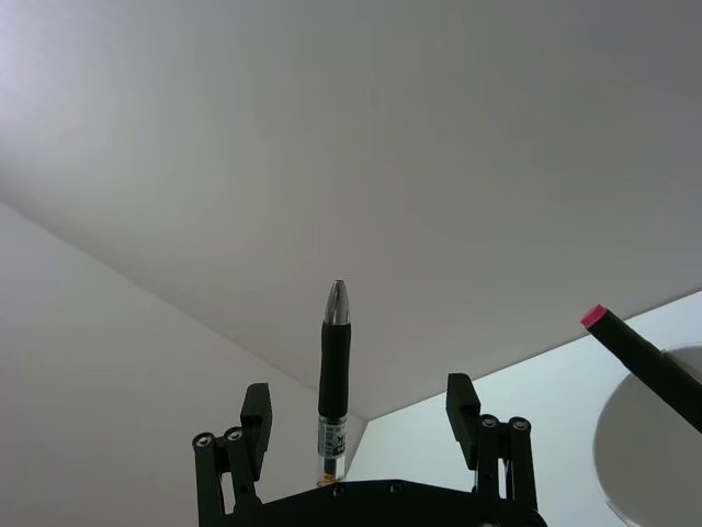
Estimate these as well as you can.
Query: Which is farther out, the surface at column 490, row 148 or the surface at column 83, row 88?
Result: surface at column 83, row 88
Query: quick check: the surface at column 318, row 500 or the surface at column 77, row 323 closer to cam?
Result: surface at column 318, row 500
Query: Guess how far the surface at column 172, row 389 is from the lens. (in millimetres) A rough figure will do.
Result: 733
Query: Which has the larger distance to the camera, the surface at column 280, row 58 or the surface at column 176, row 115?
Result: surface at column 176, row 115
